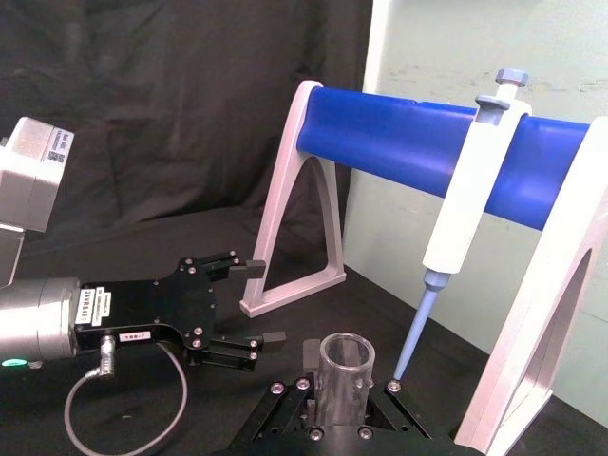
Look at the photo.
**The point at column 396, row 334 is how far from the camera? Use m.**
0.463

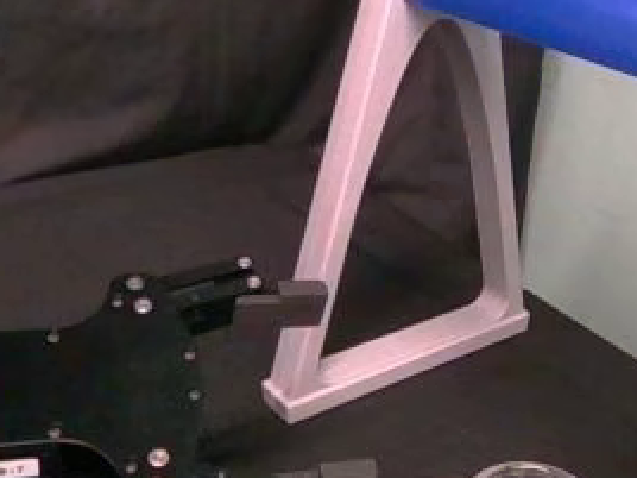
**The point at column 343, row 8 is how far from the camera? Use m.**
0.784

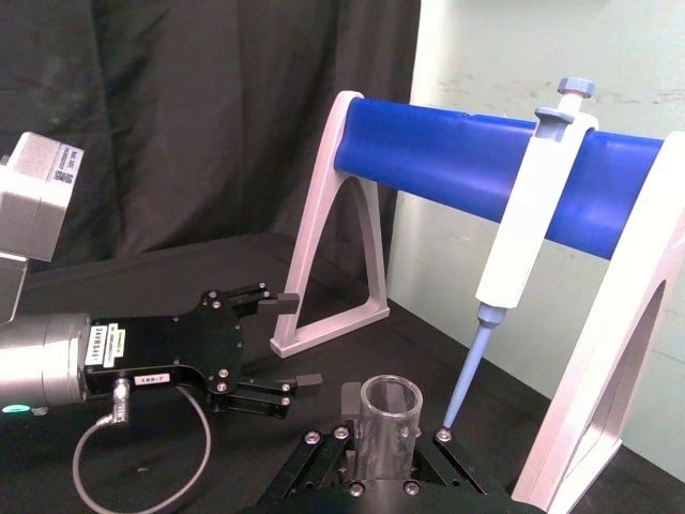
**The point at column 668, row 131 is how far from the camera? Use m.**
0.542

